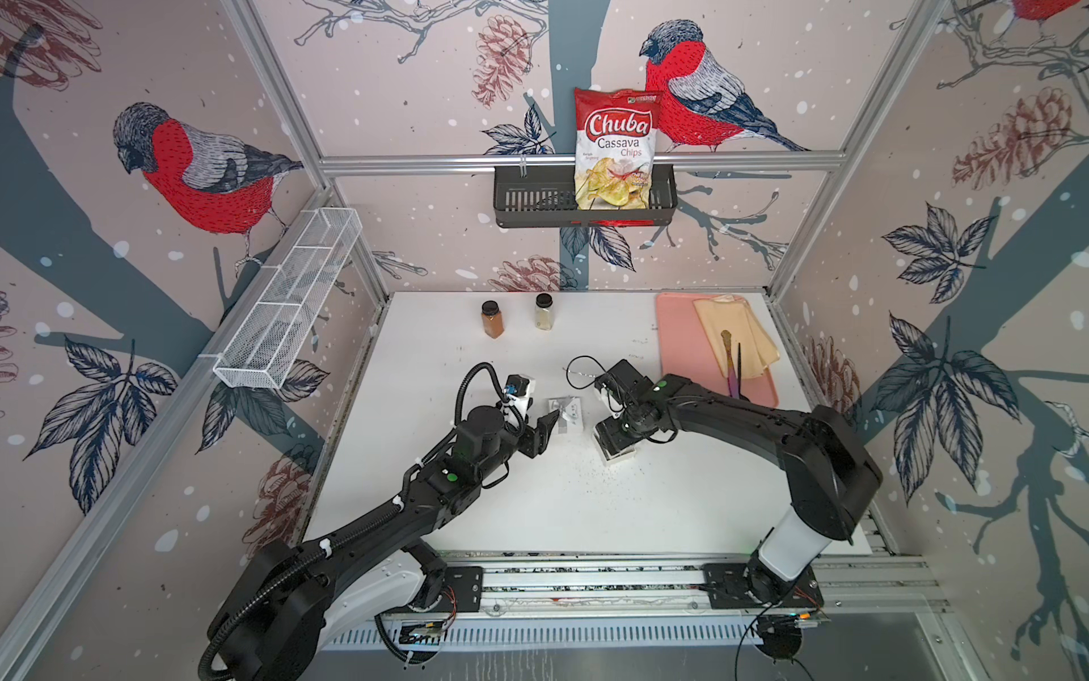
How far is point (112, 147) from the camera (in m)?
0.54
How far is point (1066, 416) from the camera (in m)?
0.54
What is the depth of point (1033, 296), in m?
0.57
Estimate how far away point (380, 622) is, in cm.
70.9
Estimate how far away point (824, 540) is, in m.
0.49
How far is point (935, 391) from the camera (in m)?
0.73
